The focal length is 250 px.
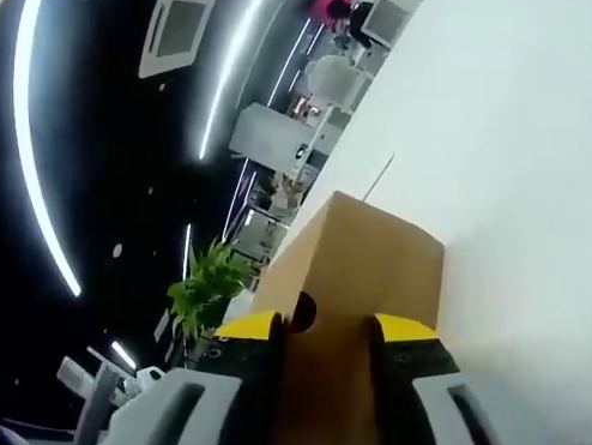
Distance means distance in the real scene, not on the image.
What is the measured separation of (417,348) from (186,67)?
3143mm

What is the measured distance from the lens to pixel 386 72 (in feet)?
1.985

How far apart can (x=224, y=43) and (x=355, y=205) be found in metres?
3.564

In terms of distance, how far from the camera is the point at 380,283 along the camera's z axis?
133 mm

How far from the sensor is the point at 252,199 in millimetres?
5311

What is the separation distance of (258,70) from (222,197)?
2.756 m

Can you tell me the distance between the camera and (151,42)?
143.7 cm

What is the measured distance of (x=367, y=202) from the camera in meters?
0.363

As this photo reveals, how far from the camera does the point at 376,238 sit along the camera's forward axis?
0.472ft

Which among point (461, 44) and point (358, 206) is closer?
point (358, 206)

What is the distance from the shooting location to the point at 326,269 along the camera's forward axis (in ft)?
0.425

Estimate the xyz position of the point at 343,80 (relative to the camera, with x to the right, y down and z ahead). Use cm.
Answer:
(42.7, -132.6, 206.7)

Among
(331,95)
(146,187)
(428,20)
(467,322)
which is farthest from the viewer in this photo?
(146,187)

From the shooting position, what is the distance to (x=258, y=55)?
13.441ft

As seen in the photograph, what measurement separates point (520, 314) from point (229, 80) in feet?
14.683

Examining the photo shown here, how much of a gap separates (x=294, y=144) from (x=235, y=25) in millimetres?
2602

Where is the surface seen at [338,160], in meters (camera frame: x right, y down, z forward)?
(0.129, -0.189, 0.743)

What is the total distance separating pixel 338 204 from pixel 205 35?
3149 millimetres

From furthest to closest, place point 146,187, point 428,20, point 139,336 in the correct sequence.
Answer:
point 139,336, point 146,187, point 428,20

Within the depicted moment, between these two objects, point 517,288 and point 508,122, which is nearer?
point 517,288

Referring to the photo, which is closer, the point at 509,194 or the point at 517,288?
the point at 517,288

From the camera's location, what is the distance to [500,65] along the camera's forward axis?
0.137 meters

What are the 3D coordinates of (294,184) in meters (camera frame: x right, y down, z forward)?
(-0.024, -0.486, 3.180)
